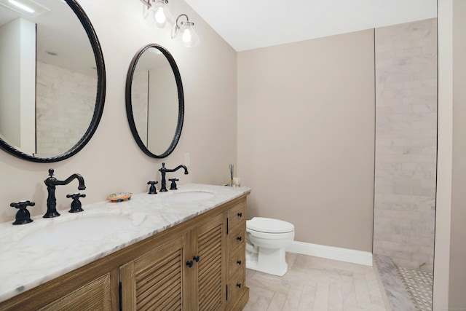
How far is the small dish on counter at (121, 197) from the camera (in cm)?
136.3
